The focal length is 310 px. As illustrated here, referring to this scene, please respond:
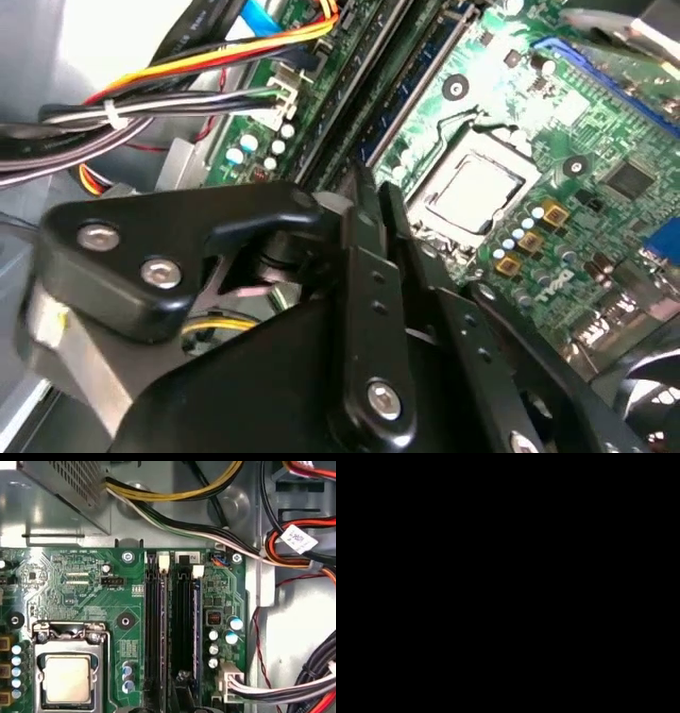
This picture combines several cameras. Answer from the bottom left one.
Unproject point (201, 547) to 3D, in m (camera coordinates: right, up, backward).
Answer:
(0.022, 0.027, -0.212)

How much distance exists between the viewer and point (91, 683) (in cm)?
20.6

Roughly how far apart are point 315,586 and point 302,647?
45 mm

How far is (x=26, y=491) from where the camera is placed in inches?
3.34

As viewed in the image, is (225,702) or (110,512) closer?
(225,702)

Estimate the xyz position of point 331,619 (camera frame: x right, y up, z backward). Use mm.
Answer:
(118, -23, -234)

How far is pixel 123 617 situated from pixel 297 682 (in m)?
0.110

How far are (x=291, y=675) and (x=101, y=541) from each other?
6.53 inches

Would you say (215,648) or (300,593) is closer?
(215,648)

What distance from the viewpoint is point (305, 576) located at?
227 millimetres

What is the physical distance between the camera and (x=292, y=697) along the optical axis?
16.8cm

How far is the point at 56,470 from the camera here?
3.59 inches

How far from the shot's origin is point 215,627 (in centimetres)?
20.6

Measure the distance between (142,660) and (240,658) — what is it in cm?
6.5

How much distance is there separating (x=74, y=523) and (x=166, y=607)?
0.256 feet

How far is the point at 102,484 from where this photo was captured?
0.586 feet

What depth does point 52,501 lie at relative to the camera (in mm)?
99

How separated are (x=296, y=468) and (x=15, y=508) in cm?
13.4

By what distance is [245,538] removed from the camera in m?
0.218

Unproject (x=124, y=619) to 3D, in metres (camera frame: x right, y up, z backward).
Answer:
(-0.029, -0.022, -0.209)

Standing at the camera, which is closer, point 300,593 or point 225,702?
point 225,702
